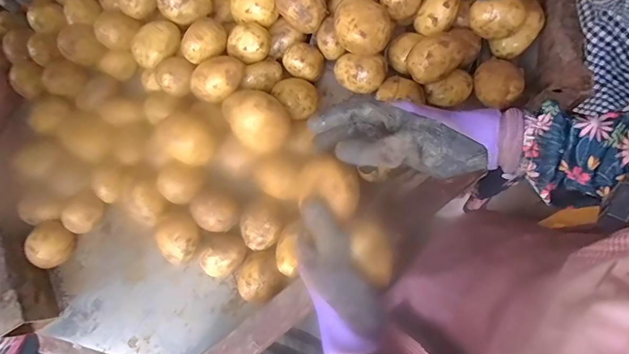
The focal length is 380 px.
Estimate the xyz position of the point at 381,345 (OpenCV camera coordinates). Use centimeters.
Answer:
(5.3, 13.4, 30.2)

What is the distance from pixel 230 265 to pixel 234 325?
78 millimetres

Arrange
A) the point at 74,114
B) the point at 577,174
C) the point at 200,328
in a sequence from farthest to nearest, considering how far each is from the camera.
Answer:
1. the point at 74,114
2. the point at 200,328
3. the point at 577,174

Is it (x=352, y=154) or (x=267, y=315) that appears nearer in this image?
(x=352, y=154)

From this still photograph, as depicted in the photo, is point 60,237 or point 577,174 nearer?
point 577,174

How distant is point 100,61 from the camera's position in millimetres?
541

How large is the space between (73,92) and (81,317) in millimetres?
306

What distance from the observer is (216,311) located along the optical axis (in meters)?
0.475

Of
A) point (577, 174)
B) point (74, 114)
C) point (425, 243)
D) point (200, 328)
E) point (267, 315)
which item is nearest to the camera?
point (577, 174)

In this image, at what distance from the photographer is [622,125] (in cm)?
26.8

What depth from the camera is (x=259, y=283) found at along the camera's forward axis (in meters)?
0.444

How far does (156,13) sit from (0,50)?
0.827 ft

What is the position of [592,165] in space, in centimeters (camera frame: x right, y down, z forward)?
(20.3, -0.8, 27.7)

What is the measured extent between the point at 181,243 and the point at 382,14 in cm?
37.9

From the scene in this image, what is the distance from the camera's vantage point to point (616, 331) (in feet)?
0.552

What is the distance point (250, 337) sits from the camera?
1.337 ft

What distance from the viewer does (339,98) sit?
1.841 ft

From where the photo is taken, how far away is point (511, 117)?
303 mm

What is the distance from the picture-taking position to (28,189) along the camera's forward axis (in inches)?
20.02

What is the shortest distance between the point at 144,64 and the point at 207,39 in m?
0.096

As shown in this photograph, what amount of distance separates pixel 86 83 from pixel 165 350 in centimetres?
38.3

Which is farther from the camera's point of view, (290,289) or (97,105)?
(97,105)

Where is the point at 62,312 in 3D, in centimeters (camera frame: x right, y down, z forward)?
(-32.2, 17.3, 48.3)
